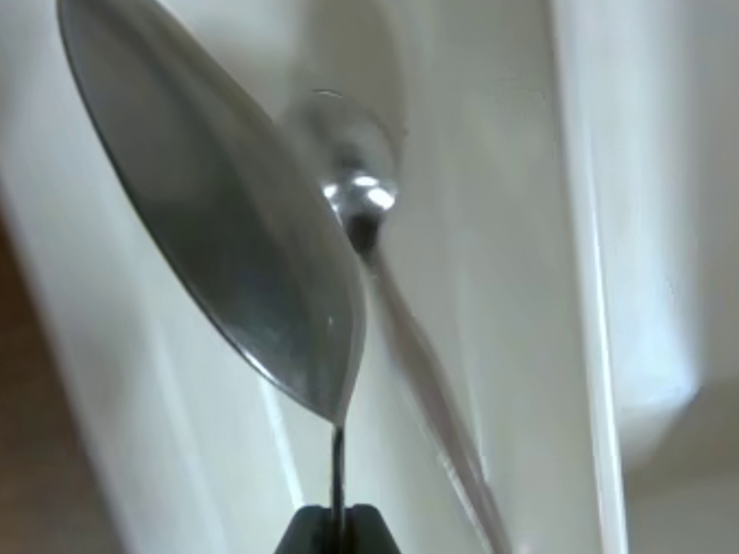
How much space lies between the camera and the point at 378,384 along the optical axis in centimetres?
17.9

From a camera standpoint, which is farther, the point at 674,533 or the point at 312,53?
the point at 674,533

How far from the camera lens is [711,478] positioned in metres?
0.200

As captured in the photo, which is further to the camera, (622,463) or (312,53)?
(622,463)

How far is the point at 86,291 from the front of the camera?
0.164 m

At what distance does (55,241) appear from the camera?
16.0 centimetres

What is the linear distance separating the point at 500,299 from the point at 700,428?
0.073m

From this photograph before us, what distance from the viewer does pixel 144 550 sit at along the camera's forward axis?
0.186 meters

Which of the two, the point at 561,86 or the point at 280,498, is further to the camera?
the point at 280,498

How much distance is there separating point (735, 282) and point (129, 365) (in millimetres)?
155

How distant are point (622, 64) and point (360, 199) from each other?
0.225 feet

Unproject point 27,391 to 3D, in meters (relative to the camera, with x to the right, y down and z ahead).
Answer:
(-0.084, 0.028, 0.170)

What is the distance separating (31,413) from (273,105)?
0.097 metres

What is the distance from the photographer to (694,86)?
17.0 centimetres

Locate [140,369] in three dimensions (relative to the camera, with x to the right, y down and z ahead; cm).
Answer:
(-5.6, 2.3, 17.1)

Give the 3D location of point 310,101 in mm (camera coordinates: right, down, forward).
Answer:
(-13, -38, 156)

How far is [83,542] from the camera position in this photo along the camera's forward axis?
185 mm

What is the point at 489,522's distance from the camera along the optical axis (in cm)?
19.7

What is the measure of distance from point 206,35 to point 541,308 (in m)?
0.101

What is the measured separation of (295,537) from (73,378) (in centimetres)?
11.1

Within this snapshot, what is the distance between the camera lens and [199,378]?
0.567 ft
